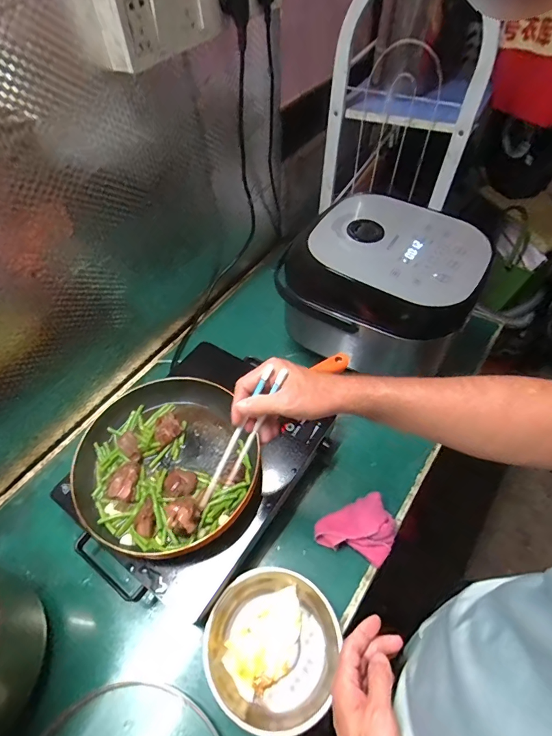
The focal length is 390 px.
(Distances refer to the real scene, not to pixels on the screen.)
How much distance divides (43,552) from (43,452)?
7.05 inches

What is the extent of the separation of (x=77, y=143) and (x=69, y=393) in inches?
16.25

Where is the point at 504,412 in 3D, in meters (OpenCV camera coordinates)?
(0.220, 0.044, 0.386)

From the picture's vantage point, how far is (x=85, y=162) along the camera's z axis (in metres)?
0.558

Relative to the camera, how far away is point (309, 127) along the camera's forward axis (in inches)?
36.63

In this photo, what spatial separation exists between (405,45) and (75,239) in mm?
772

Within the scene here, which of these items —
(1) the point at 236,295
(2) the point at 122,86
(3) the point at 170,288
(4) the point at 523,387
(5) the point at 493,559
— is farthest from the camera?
(5) the point at 493,559

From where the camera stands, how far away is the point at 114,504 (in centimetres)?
57.8

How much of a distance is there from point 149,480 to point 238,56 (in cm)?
70.5

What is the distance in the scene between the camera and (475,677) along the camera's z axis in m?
0.304

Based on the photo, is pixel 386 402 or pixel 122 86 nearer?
pixel 386 402

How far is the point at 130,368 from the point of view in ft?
2.710

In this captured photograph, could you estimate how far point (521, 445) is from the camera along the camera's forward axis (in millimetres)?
391

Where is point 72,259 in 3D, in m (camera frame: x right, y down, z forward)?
(-0.322, -0.169, 0.597)

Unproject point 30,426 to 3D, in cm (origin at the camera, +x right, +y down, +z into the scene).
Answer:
(-44.1, 10.5, 66.5)

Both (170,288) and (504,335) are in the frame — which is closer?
(170,288)

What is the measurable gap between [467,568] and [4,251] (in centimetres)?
166.1

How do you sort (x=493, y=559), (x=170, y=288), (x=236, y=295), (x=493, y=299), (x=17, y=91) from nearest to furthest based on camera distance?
1. (x=17, y=91)
2. (x=170, y=288)
3. (x=236, y=295)
4. (x=493, y=559)
5. (x=493, y=299)

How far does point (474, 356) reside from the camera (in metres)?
0.956

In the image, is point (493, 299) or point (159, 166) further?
point (493, 299)

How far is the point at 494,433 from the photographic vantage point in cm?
39.6

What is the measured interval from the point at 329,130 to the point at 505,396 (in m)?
0.800

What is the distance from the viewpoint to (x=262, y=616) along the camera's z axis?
538mm
